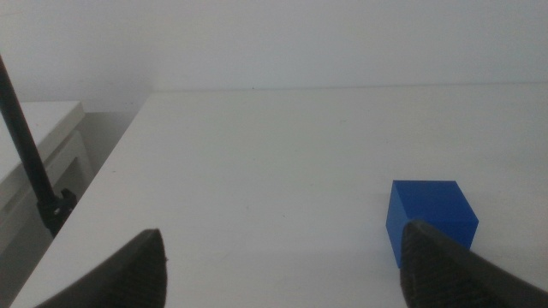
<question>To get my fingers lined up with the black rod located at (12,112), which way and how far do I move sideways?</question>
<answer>left: 273 mm</answer>
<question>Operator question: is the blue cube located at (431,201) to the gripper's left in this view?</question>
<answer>no</answer>
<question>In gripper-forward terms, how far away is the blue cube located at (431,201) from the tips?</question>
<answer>roughly 165 mm</answer>
